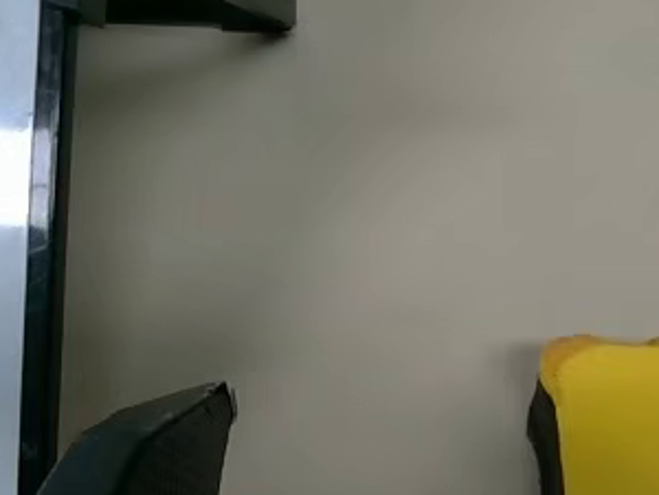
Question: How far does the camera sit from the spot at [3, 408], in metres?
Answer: The depth is 0.161 m.

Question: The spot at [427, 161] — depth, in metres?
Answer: 0.223 m.

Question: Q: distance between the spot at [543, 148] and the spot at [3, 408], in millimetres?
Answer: About 141 mm, straight-line.

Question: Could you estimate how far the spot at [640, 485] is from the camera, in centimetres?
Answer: It's about 17.2 cm away.

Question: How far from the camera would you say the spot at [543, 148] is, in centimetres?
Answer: Close to 22.3 cm.

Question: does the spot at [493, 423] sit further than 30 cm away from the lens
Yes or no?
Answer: No.

